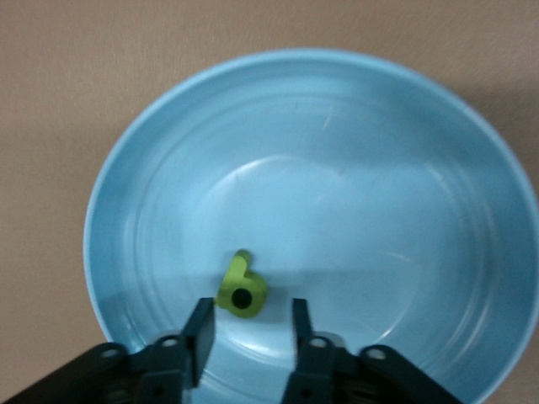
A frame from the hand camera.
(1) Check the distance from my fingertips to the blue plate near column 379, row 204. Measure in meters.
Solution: 0.088m
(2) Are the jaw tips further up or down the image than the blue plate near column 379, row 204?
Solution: down
